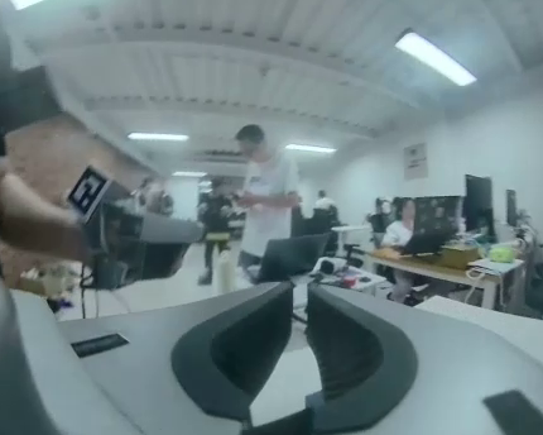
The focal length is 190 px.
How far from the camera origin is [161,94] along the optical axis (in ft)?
10.334

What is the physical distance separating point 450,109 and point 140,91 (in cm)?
604.6

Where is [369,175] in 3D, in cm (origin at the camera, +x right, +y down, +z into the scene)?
(245.3, -102.5, 429.3)

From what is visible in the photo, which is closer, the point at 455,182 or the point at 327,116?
the point at 455,182

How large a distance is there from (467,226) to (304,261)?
49.44 inches

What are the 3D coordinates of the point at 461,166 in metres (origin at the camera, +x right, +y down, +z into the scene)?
(3.202, -0.758, 2.201)

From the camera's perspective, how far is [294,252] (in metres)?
1.131

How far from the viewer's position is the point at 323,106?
3556 mm

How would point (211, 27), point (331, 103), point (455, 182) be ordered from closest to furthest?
point (211, 27) → point (455, 182) → point (331, 103)

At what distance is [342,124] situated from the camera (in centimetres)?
419.2

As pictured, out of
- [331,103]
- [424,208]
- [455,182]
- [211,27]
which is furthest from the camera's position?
[331,103]

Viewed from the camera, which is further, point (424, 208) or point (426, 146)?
point (426, 146)

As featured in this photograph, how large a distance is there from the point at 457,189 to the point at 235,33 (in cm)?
424.2

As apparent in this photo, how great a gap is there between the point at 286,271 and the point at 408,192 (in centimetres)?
351.7

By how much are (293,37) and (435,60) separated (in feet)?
5.933

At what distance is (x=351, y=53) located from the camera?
1957 mm

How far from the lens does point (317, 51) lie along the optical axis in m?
2.024

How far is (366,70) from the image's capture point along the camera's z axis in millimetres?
2216

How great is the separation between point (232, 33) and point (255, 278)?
9.238ft

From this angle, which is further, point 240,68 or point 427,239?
point 240,68

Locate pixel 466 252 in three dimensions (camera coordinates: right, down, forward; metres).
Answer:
(1.193, 0.274, 0.835)

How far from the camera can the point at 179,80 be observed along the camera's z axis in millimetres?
2772

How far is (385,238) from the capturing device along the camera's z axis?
1.999 m
